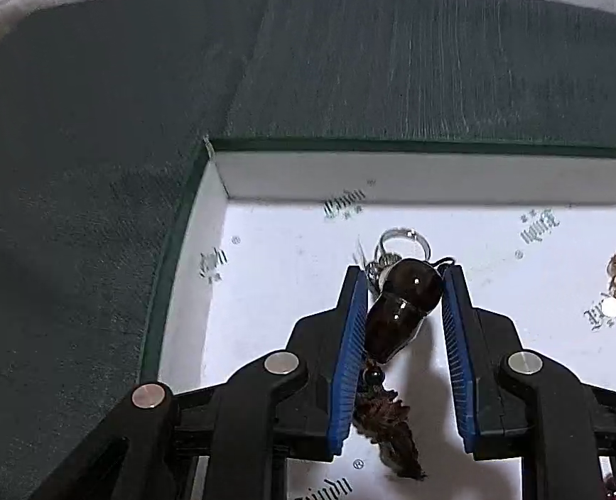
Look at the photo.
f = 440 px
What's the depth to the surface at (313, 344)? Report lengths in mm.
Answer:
94
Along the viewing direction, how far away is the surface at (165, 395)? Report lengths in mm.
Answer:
78
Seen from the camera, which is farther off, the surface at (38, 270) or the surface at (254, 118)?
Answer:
surface at (254, 118)
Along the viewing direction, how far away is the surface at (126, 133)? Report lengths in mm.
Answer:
207
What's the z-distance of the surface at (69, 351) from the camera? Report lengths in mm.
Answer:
149
